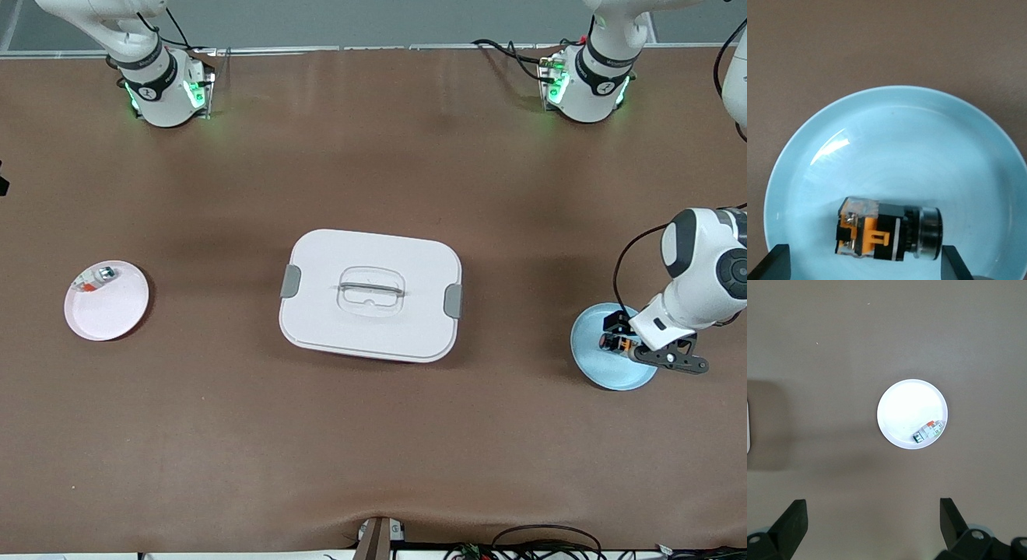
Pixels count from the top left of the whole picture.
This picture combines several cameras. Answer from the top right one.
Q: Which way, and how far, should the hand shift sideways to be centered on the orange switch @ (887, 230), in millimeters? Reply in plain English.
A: Compared with the fingertips, the orange switch @ (887, 230) sits off to the side by 14 mm to the right.
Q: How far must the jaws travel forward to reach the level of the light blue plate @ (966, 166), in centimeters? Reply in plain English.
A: In the gripper's forward direction, the gap from the tips to the light blue plate @ (966, 166) measures 2.2 cm.
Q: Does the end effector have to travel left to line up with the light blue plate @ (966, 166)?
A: nope
